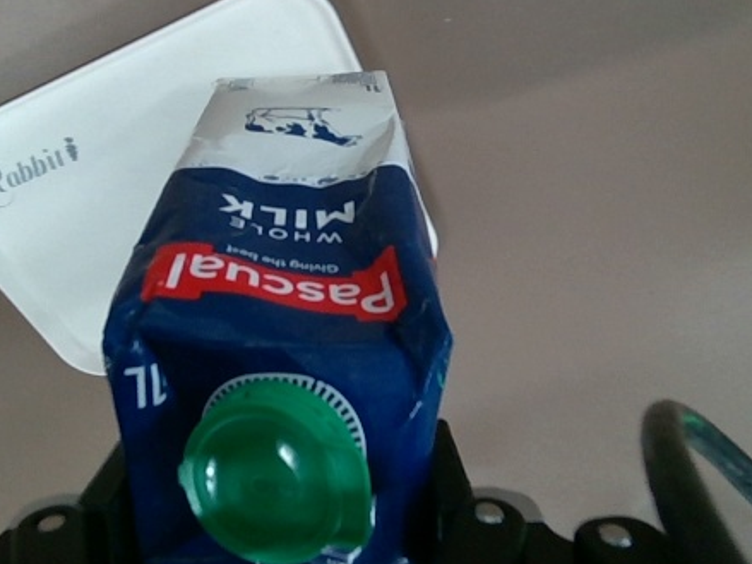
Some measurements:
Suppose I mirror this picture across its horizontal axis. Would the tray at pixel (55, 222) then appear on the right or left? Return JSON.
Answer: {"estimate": "left"}
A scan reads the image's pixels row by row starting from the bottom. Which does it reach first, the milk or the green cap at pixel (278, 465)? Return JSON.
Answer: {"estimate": "the green cap"}
